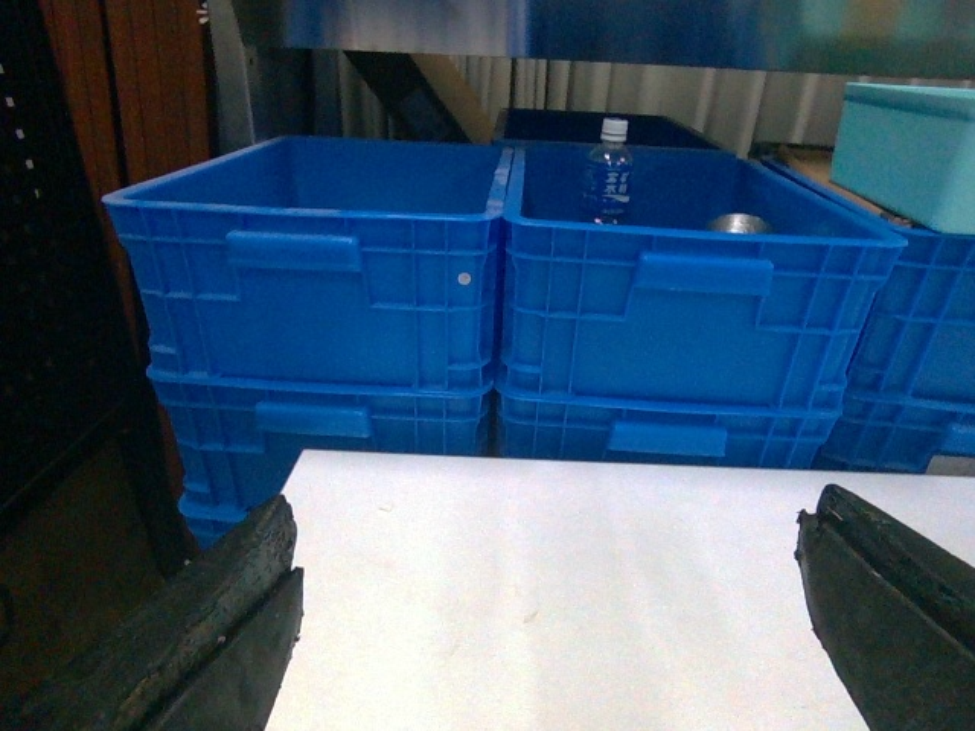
Question: Quick one: fingertip distance to the blue crate at [323, 259]?
Answer: Looks like 16.4in.

